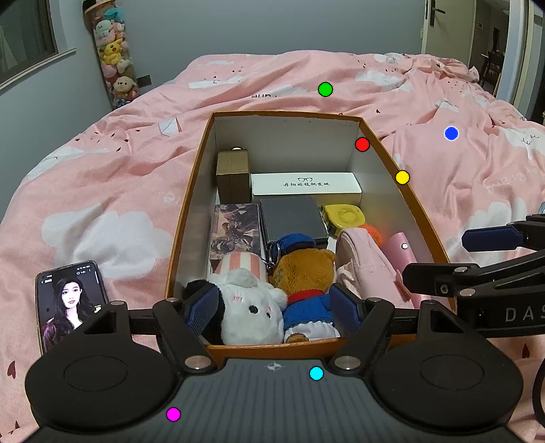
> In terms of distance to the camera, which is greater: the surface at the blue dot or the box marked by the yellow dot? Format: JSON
{"answer": "surface at the blue dot"}
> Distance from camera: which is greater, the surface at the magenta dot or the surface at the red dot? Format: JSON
{"answer": "surface at the red dot"}
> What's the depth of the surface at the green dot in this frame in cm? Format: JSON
{"answer_cm": 57.1}
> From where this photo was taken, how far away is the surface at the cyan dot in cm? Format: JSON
{"answer_cm": 5.7}
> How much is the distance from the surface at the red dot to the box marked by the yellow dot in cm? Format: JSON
{"answer_cm": 10.5}
